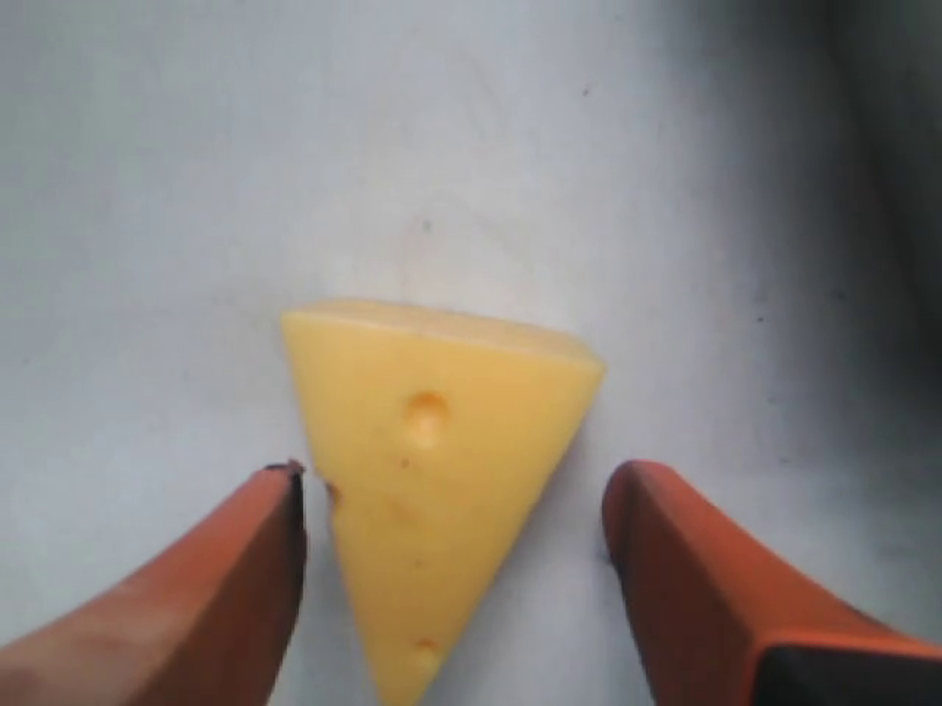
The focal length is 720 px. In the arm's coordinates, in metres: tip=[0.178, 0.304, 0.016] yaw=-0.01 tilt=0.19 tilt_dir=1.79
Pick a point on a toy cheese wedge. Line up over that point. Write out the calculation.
Toy cheese wedge: pixel (434, 471)
Where the gripper would land: (465, 514)
Offset right in the picture ≈ -0.005 m
Offset up in the picture ≈ 0.010 m
Picture right, in the arm's axes = (cos(yaw), sin(yaw)) = (cos(-0.01), sin(-0.01)) = (1.000, -0.010)
Picture up, in the arm's axes = (-sin(yaw), cos(yaw)) = (0.010, 1.000)
Move = offset right · picture right + offset up · picture up = -0.005 · (1.000, -0.010) + 0.010 · (0.010, 1.000) = (-0.005, 0.010) m
Target = tip + move = (0.178, 0.304) + (-0.005, 0.010) = (0.173, 0.314) m
Length of the move = √((-0.005)² + 0.010²) = 0.011 m
Lined up to begin with (within 0.02 m)? 0.011 < 0.02, so yes
